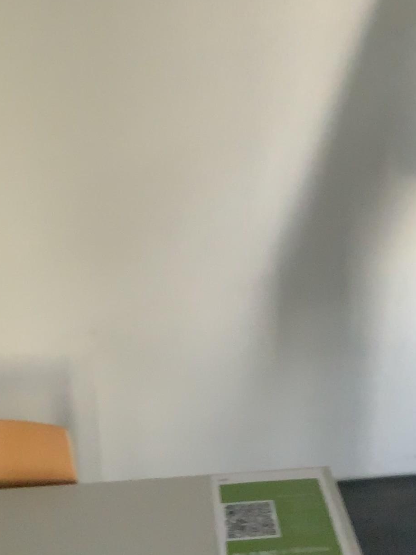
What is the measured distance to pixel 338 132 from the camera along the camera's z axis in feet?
6.73

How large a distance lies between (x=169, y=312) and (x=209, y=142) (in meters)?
0.52

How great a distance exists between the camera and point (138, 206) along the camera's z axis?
206cm

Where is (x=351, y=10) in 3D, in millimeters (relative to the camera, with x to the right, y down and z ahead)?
(385, -714, 1931)

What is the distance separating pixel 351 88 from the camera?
2.01 meters

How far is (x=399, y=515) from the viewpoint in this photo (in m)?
2.31

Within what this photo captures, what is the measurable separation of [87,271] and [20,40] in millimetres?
642

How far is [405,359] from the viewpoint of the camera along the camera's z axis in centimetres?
236

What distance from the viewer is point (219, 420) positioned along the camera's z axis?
2.34 m

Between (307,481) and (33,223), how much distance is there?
1.11 meters

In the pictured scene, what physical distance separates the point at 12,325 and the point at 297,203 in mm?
901

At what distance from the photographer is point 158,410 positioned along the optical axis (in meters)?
2.30

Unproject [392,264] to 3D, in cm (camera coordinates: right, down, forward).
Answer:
(57, -4, 222)

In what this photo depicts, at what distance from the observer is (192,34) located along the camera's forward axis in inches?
75.1

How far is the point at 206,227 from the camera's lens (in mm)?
2108

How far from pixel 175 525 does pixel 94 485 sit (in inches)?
8.2

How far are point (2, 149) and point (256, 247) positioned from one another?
0.76m

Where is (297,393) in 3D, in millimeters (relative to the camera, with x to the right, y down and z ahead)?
(291, 376, 2345)
